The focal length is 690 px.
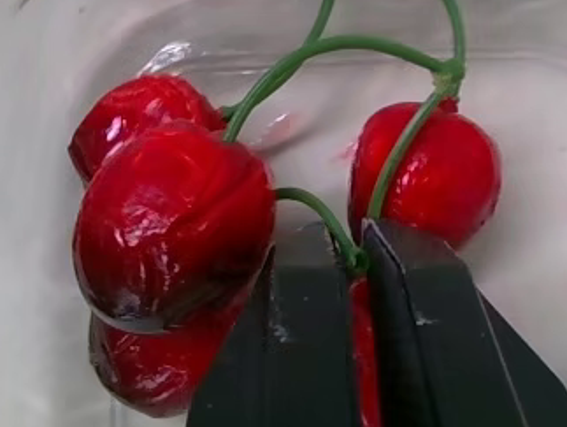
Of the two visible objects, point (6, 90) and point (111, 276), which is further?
point (6, 90)

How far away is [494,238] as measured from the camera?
13.1cm

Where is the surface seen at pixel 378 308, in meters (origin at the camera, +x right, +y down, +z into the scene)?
(0.012, 0.012, 0.088)

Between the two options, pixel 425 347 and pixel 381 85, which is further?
pixel 381 85

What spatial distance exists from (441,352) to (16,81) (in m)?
0.108

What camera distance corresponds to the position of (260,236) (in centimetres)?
10.0

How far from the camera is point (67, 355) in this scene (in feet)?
0.448

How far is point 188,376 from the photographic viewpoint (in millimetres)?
109

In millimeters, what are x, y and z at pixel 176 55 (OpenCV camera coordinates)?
(-22, -32, 139)

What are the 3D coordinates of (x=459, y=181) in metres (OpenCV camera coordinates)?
(0.028, -0.005, 0.108)

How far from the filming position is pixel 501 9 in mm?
132

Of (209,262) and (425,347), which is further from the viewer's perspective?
(209,262)

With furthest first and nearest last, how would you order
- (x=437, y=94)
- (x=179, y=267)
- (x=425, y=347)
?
(x=437, y=94) → (x=179, y=267) → (x=425, y=347)

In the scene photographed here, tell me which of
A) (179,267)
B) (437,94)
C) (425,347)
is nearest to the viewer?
(425,347)

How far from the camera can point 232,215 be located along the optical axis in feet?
0.313

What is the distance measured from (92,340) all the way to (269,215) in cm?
4.1

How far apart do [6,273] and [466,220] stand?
90 millimetres

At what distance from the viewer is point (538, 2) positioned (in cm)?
13.2

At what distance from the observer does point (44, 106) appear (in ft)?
0.456

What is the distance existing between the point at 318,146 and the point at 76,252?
5.6 centimetres

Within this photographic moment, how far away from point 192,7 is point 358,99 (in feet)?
0.125

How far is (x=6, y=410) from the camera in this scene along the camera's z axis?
13.6 centimetres
